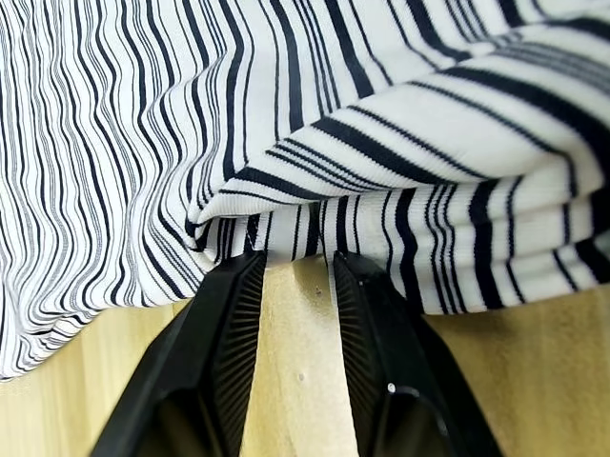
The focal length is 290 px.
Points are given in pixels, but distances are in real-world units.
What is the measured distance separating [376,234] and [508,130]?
3.9 centimetres

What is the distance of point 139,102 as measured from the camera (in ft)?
0.430

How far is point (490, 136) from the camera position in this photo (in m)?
0.063

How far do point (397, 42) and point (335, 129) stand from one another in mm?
37

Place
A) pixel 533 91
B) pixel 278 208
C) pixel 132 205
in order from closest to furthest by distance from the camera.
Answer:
pixel 533 91 < pixel 278 208 < pixel 132 205

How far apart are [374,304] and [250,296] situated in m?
0.033

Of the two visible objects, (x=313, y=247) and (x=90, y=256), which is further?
(x=90, y=256)

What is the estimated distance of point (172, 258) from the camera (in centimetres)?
11.4

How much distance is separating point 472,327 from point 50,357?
230mm

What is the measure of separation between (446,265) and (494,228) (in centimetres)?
1.5

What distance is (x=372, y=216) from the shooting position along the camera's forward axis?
0.084 metres

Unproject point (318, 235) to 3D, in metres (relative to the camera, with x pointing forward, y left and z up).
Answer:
(0.095, -0.004, 0.003)

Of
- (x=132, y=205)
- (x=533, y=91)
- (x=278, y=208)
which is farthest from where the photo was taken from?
(x=132, y=205)

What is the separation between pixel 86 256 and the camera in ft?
0.490

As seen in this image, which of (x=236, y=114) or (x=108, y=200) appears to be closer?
(x=236, y=114)

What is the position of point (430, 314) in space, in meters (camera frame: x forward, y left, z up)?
(0.085, -0.036, -0.021)

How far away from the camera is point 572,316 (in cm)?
7.3

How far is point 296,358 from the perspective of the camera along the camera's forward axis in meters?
0.112

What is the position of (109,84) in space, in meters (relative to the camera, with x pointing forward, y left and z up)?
(0.141, 0.097, 0.078)

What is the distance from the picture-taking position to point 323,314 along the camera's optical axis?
0.346 ft

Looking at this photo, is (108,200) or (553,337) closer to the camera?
(553,337)

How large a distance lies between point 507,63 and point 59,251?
0.209 m

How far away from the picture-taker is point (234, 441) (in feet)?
0.218
